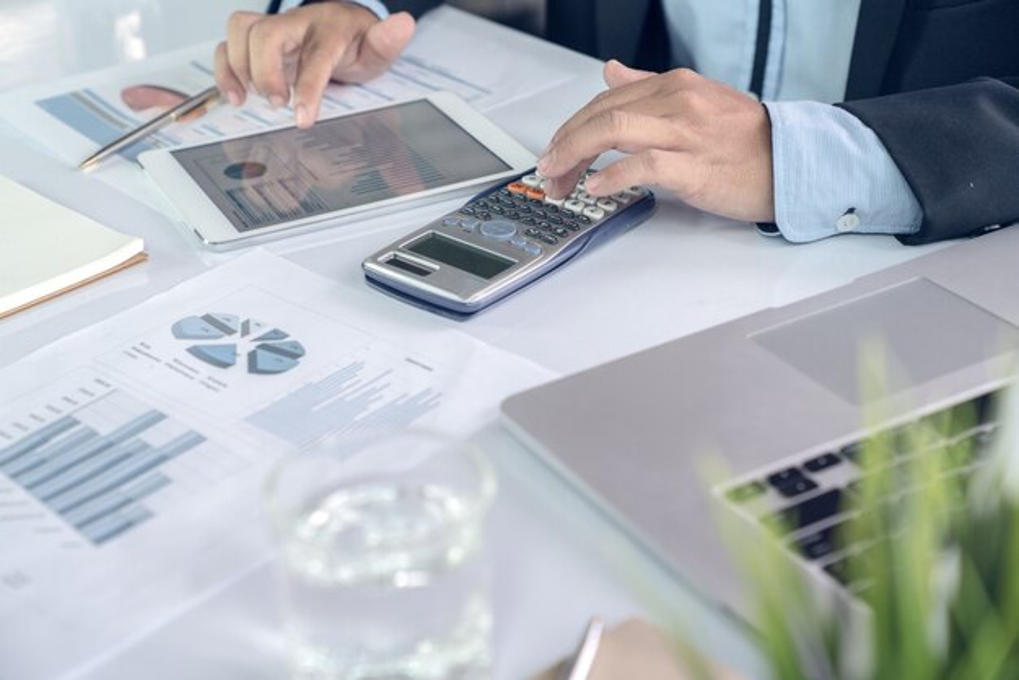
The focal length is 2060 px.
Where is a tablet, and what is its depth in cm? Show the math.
Location: (336, 171)
Edges: (166, 194), (524, 148)
Size in the image = √((524 - 166)² + (194 - 148)²) = 361 px
Real size ≈ 17.8 cm
Depth = focal length · real size / size in the image = 2060 · 17.8 / 361 = 101.6 cm
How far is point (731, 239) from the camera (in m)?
0.961
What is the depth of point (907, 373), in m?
0.830
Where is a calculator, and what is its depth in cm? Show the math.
Location: (498, 244)
Edges: (371, 283), (651, 196)
Size in the image = √((651 - 371)² + (283 - 196)²) = 293 px
Real size ≈ 13.2 cm
Depth = focal length · real size / size in the image = 2060 · 13.2 / 293 = 92.8 cm
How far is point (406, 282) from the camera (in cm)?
90.7
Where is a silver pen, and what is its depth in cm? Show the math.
Location: (152, 126)
Edges: (78, 168), (218, 88)
Size in the image = √((218 - 78)² + (168 - 88)²) = 161 px
Real size ≈ 8.5 cm
Depth = focal length · real size / size in the image = 2060 · 8.5 / 161 = 108.8 cm
